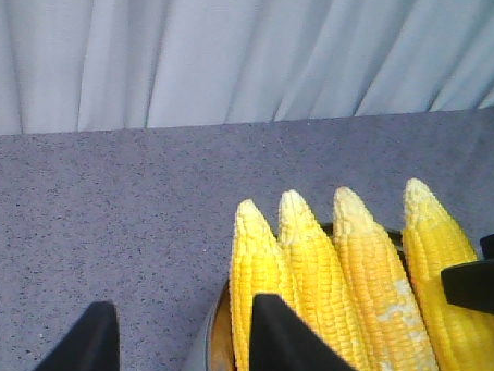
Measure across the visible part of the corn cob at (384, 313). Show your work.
Real size: about 3.6 cm
Opposite edges: (363, 320), (416, 303)
Size in pixels = sqrt((416 - 363)^2 + (320 - 303)^2) = 56 px
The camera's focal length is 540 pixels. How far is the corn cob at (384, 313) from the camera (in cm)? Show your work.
Depth = focal length * real size / size in pixels = 540 * 3.6 / 56 = 34.7 cm
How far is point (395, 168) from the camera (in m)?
0.693
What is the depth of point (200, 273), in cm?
51.2
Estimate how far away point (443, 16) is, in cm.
70.3
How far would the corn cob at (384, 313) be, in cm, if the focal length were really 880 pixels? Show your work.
Depth = focal length * real size / size in pixels = 880 * 3.6 / 56 = 56.6 cm
